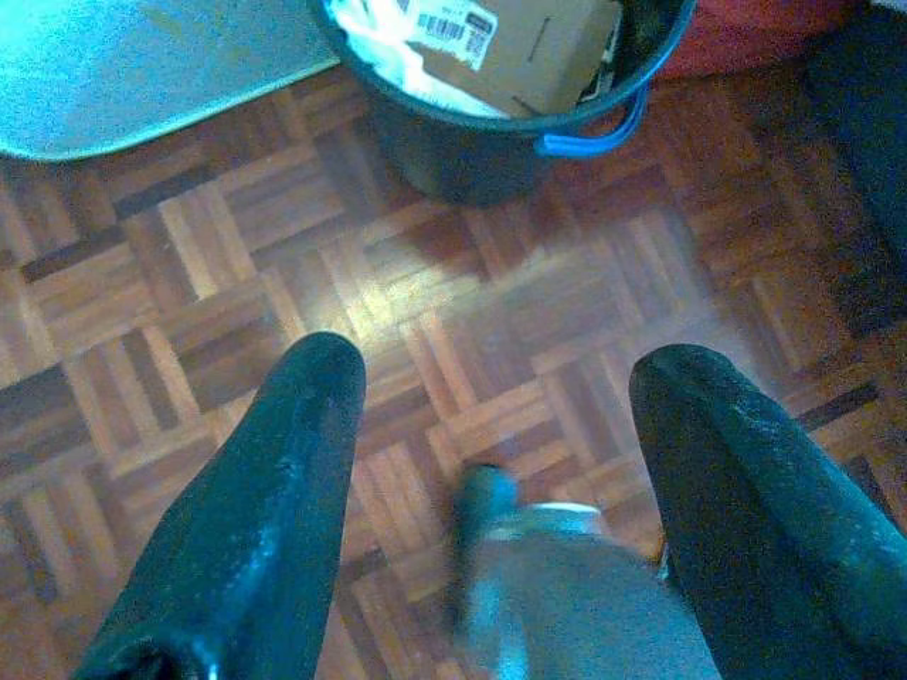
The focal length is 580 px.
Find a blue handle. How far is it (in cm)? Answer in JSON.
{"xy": [549, 145], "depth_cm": 40.8}
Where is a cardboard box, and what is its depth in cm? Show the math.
Location: (533, 67)
Edges: (425, 58), (600, 58)
Apparent size = 600 - 425 = 175 px
Real size ≈ 15.7 cm
Depth = focal length * real size / apparent size = 580 * 15.7 / 175 = 52.0 cm
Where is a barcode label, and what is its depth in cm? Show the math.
Location: (442, 29)
Edges: (418, 22), (462, 35)
Apparent size = sqrt((462 - 418)^2 + (35 - 22)^2) = 46 px
Real size ≈ 4.2 cm
Depth = focal length * real size / apparent size = 580 * 4.2 / 46 = 53.0 cm
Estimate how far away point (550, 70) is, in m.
0.500
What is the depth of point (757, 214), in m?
0.668
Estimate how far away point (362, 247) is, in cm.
66.5
